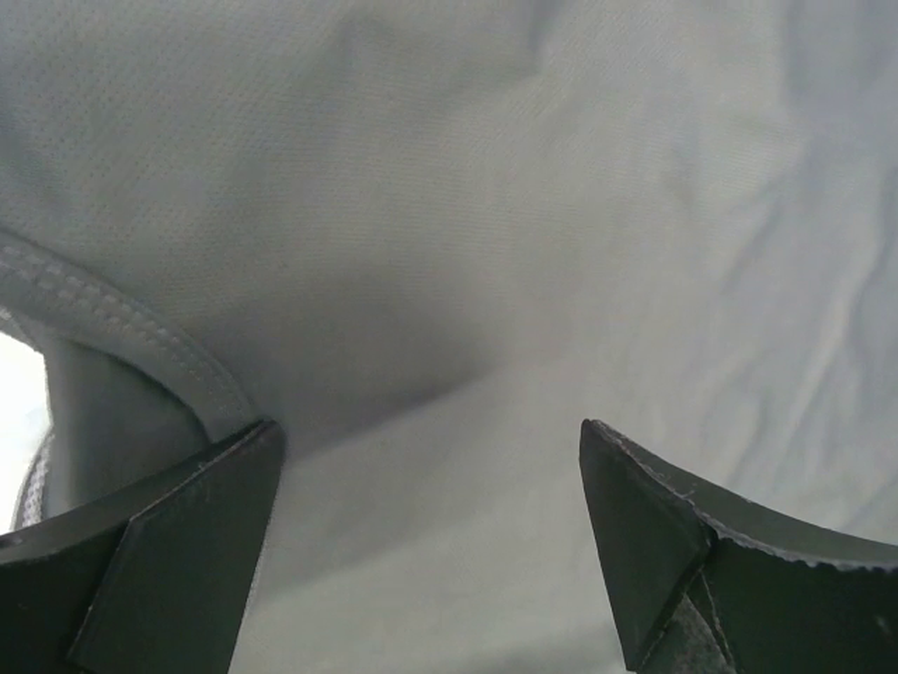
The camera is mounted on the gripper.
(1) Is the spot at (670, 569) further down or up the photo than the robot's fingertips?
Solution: The spot at (670, 569) is further down in the photo.
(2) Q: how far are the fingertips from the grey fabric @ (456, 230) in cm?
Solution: That's about 5.5 cm.
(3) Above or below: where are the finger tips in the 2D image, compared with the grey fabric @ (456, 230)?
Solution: The finger tips appear below the grey fabric @ (456, 230) in the 2D image.
